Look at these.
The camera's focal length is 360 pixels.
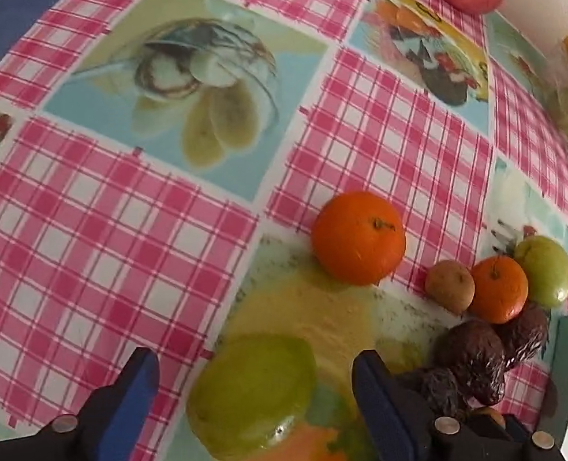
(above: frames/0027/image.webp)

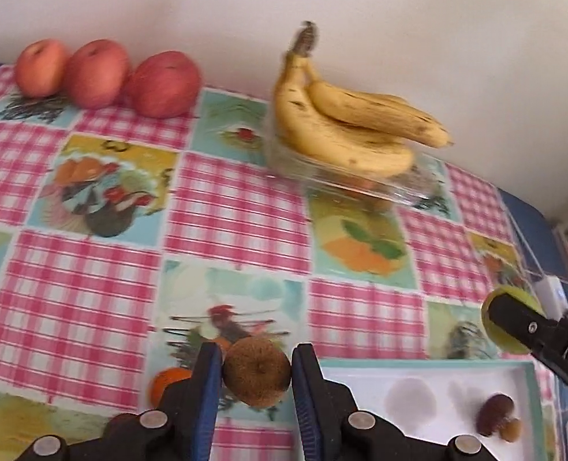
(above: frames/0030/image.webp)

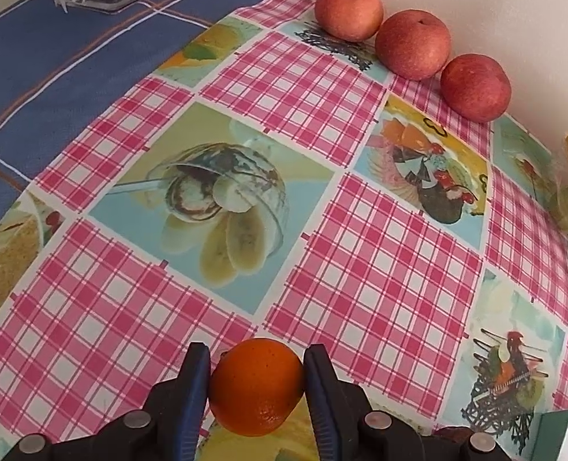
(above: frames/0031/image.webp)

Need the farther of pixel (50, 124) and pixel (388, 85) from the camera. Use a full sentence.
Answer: As for pixel (50, 124) and pixel (388, 85), the farther away is pixel (388, 85).
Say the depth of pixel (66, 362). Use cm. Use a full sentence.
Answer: From the look of it, pixel (66, 362) is 14.5 centimeters from the camera.
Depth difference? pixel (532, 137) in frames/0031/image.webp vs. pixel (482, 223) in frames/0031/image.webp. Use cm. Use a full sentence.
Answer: The additional distance from the camera to pixel (532, 137) in frames/0031/image.webp, beyond pixel (482, 223) in frames/0031/image.webp, is 10.7 centimeters.
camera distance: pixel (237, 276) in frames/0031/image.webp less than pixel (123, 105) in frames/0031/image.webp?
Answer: yes
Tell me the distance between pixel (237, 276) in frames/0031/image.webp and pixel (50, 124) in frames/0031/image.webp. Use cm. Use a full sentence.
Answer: The vector from pixel (237, 276) in frames/0031/image.webp to pixel (50, 124) in frames/0031/image.webp has a length of 17.8 centimeters.
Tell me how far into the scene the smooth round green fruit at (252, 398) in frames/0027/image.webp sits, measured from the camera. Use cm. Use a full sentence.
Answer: Measured from the camera, the smooth round green fruit at (252, 398) in frames/0027/image.webp is 10.2 centimeters away.
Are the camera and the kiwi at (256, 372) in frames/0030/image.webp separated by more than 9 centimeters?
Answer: yes
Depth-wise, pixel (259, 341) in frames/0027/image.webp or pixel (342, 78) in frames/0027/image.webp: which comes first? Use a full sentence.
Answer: Comparing pixel (259, 341) in frames/0027/image.webp and pixel (342, 78) in frames/0027/image.webp, the smaller distance from the camera belongs to pixel (259, 341) in frames/0027/image.webp.
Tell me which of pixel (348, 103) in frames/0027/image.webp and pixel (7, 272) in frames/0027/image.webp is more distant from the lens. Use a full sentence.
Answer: Of the pair pixel (348, 103) in frames/0027/image.webp and pixel (7, 272) in frames/0027/image.webp, the one farther out is pixel (348, 103) in frames/0027/image.webp.
